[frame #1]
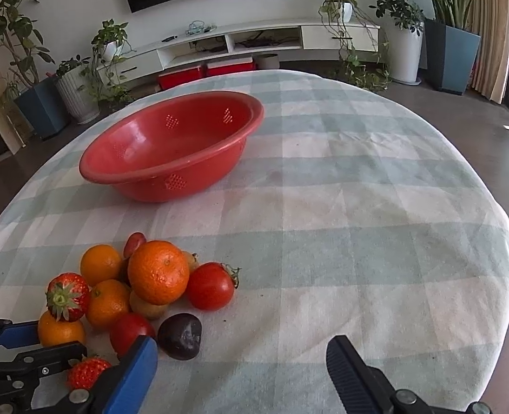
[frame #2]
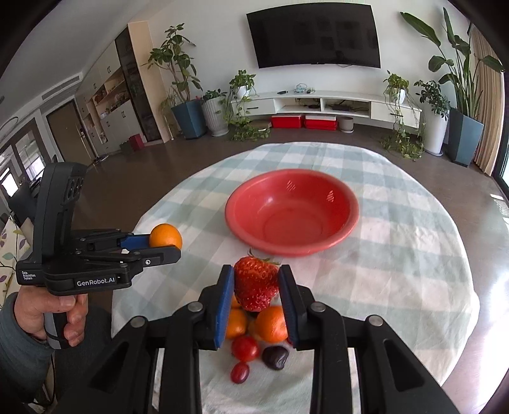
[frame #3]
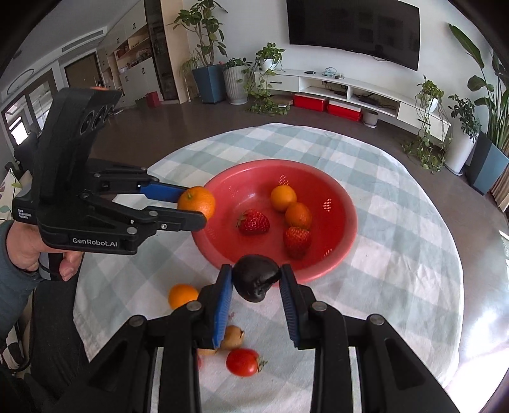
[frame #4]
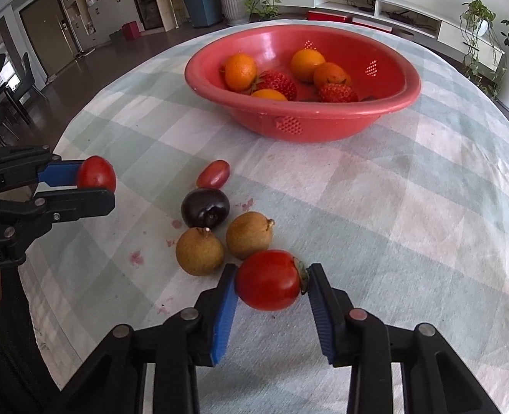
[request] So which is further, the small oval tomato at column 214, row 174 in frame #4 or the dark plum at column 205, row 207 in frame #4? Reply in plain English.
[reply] That's the small oval tomato.
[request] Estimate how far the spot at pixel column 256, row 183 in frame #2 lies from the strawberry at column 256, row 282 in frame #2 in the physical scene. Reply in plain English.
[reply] Looks like 0.244 m.
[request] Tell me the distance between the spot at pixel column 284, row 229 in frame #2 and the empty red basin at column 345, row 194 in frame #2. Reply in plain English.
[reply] Just about 0.113 m.
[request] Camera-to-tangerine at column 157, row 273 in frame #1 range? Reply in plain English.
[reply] 0.154 m, roughly.
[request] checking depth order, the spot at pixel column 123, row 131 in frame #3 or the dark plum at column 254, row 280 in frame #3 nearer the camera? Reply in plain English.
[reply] The dark plum at column 254, row 280 in frame #3 is the nearer one.
